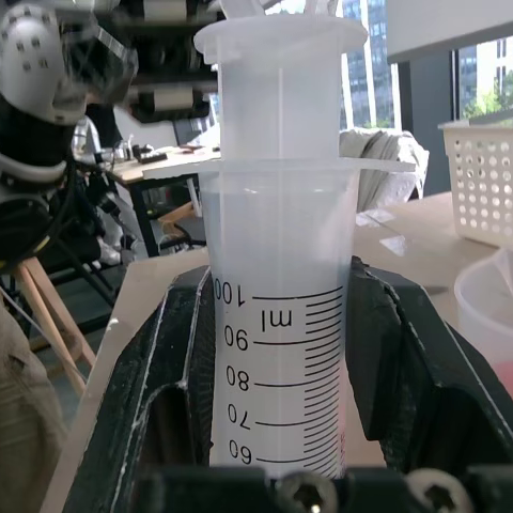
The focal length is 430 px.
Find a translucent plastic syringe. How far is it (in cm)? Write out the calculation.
Position in the image: (279, 200)
Edge pixels: (208, 245), (352, 245)
Size in pixels = 352 - 208 = 144 px
Real size ≈ 3.1 cm
Distance from the camera = focal length · real size / size in pixels = 430 · 3.1 / 144 = 9.3 cm
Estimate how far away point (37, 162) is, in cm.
30.3
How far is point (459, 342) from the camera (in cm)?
6.4
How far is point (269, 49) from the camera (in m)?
0.082
